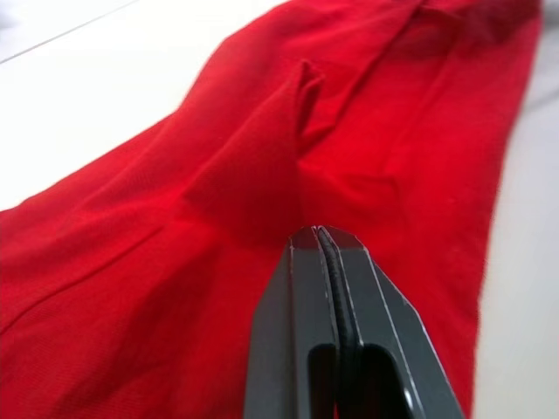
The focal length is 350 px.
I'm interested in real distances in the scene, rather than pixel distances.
The segment joining point (103,343) and point (139,173) has a length of 0.07 metres.
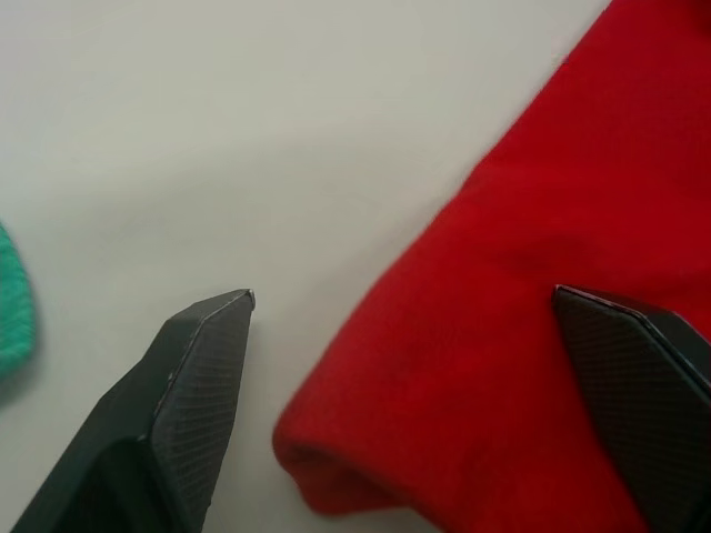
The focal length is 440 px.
The segment joining point (577,347) and point (382,225) has a length of 0.06 metres.
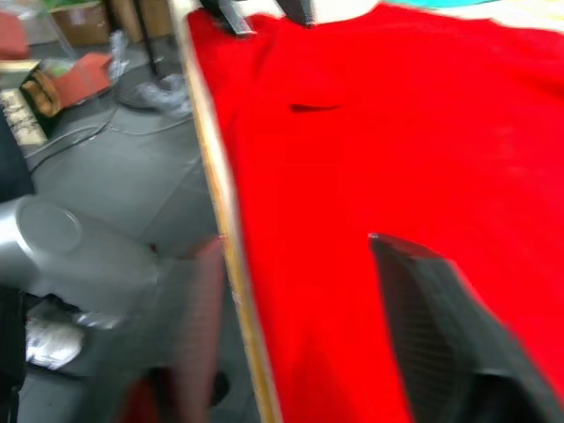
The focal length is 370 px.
The segment joining point (24,209) and point (512,345) has a length of 0.33 metres.
